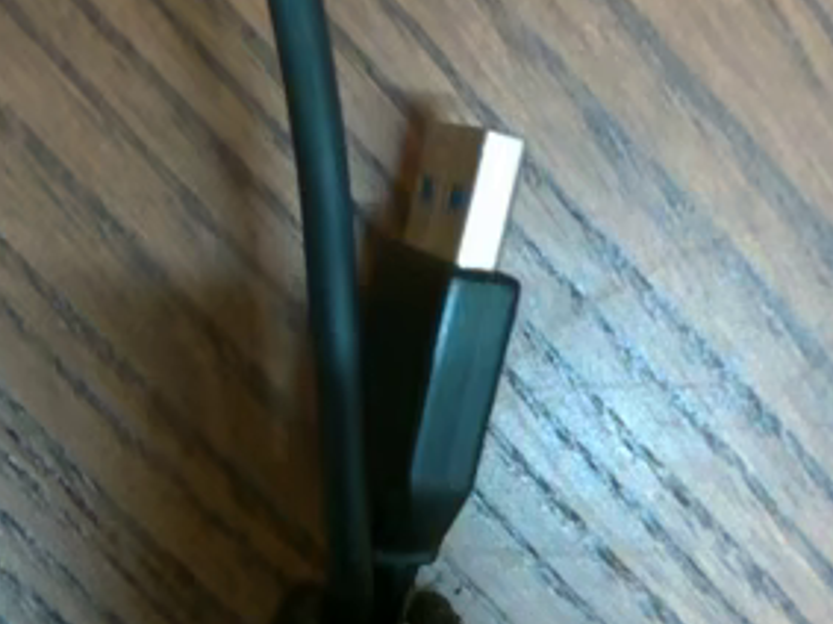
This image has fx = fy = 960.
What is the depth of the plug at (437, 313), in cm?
9.2
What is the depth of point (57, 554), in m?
0.097
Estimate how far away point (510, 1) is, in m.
0.098
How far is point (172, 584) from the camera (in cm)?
9.9
